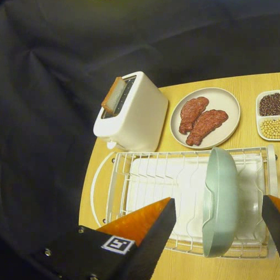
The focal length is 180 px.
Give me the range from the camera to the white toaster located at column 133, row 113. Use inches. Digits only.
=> 17.8
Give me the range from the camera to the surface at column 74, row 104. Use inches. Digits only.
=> 35.0
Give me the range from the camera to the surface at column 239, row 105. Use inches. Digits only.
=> 15.7
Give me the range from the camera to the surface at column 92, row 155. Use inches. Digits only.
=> 29.5
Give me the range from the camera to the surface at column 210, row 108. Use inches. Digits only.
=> 18.6
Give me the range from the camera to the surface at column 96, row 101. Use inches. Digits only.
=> 36.5
